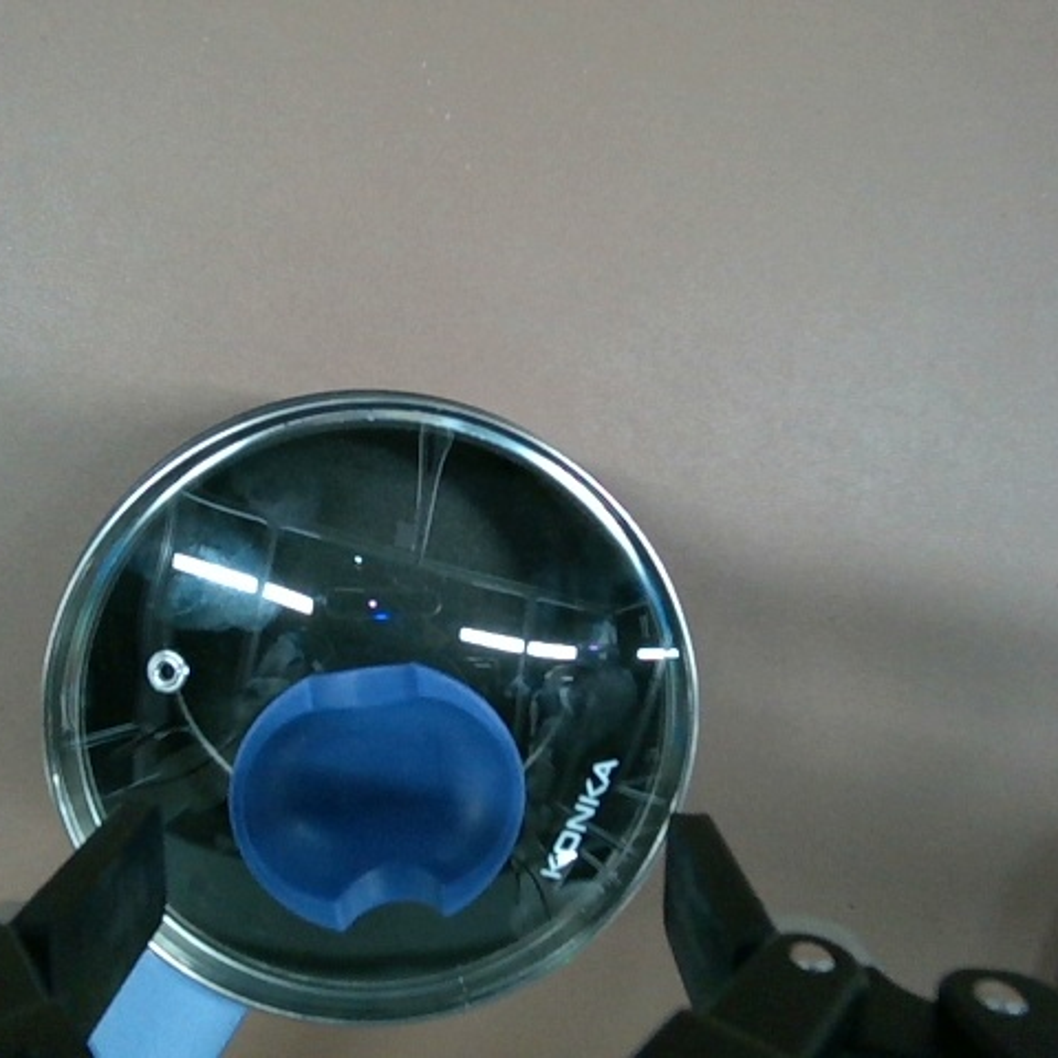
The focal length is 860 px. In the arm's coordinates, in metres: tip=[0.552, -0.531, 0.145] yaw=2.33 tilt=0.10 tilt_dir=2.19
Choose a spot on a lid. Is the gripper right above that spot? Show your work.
Lid: at (366, 638)
Where the gripper would land: (413, 820)
Gap right in the picture ≈ -0.011 m
Gap up in the picture ≈ 0.024 m
Picture right, in the arm's axes = (cos(yaw), sin(yaw)) = (cos(2.33), sin(2.33)) = (-0.688, 0.725)
Picture up, in the arm's axes = (-sin(yaw), cos(yaw)) = (-0.725, -0.688)
Move = gap right × picture right + gap up × picture up = -0.011 × (-0.688, 0.725) + 0.024 × (-0.725, -0.688) = (-0.010, -0.024) m
Goal = tip + move = (0.552, -0.531) + (-0.010, -0.024) = (0.542, -0.555) m
Length of the move = √((-0.010)² + (-0.024)²) = 0.026 m
Lined up (within 0.02 m)? 0.026 ≥ 0.02, so no
